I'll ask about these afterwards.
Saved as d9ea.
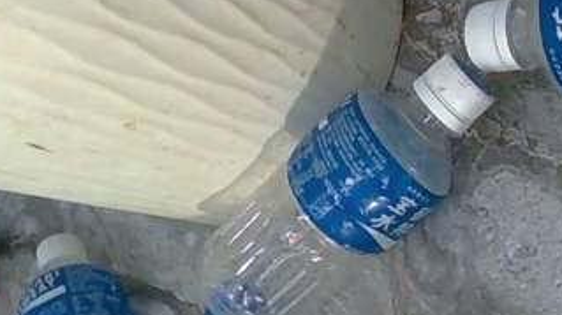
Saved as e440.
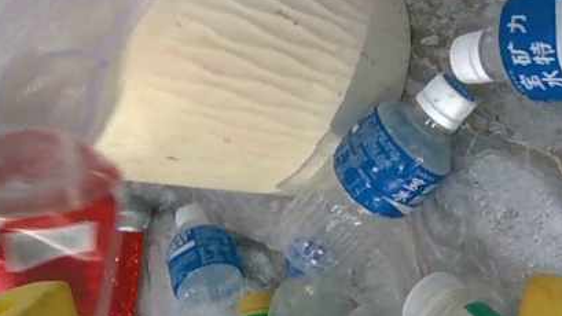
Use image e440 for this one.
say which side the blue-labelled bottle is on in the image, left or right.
Right.

